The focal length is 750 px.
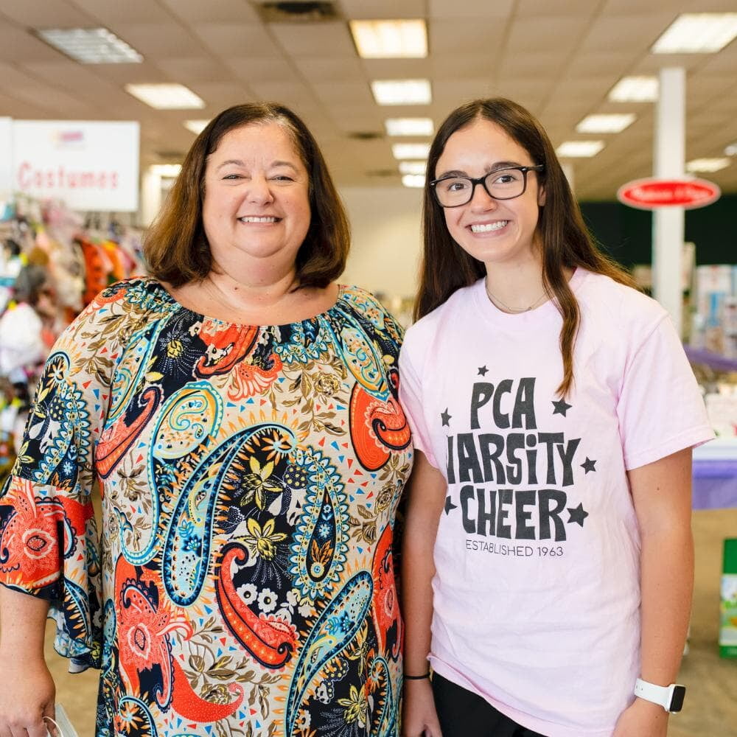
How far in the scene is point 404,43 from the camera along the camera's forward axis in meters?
5.91

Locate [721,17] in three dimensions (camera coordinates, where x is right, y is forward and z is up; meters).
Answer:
(2.53, 5.41, 2.52)

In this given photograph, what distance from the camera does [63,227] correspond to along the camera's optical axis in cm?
387

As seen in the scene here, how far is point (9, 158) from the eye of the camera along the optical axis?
11.5ft

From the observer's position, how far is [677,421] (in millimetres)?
1152

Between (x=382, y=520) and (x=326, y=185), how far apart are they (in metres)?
0.68

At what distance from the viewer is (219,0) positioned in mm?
4965

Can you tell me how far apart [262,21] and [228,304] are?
4.64 metres

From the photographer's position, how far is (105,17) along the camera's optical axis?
5305 millimetres

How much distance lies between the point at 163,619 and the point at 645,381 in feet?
2.77

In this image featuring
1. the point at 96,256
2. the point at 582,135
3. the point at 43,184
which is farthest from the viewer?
the point at 582,135

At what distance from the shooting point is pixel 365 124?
8750 mm

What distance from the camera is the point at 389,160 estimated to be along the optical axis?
11.0 m

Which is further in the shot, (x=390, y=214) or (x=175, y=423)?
(x=390, y=214)

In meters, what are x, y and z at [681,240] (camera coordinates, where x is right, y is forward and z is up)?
(2.93, 7.07, 1.20)

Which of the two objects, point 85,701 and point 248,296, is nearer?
point 248,296

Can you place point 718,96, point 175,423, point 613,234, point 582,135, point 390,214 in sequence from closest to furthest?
point 175,423
point 718,96
point 582,135
point 390,214
point 613,234

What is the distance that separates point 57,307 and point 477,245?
10.3ft

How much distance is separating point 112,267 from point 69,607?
346cm

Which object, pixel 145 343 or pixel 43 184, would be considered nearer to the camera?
pixel 145 343

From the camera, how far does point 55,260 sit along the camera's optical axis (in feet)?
12.4

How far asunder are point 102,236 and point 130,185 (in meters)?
1.39

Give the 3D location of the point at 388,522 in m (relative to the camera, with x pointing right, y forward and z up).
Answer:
(0.04, 1.36, -0.28)
